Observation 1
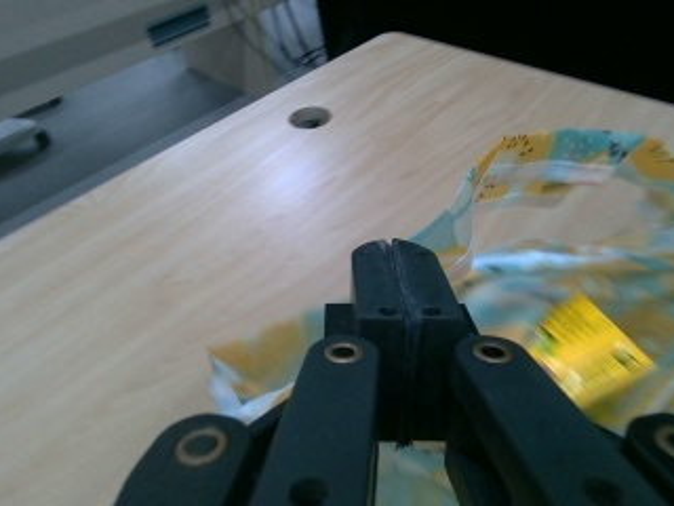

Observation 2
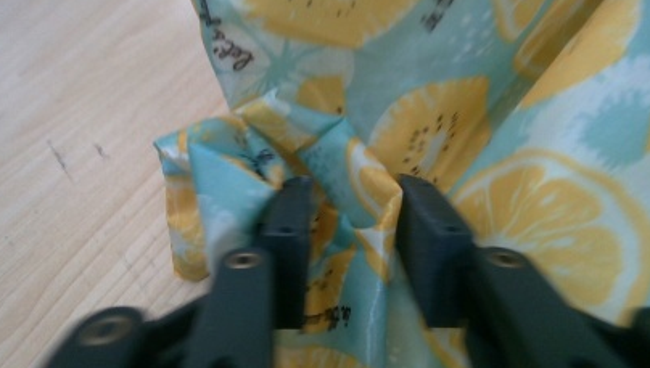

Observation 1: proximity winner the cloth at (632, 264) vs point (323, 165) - the cloth at (632, 264)
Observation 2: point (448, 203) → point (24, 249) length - 21cm
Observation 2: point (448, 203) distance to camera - 9cm
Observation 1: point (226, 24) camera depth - 149cm
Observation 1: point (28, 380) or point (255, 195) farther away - point (255, 195)
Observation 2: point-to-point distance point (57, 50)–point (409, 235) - 28cm
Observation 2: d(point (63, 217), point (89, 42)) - 13cm
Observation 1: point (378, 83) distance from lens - 57cm
